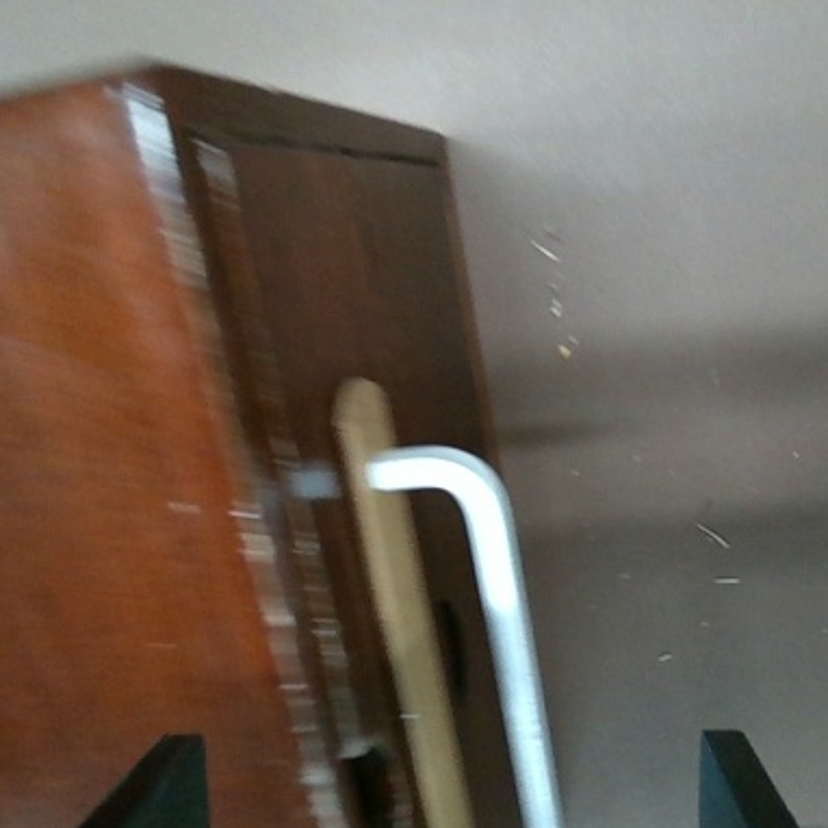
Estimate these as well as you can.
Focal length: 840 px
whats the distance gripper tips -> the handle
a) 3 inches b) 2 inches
a
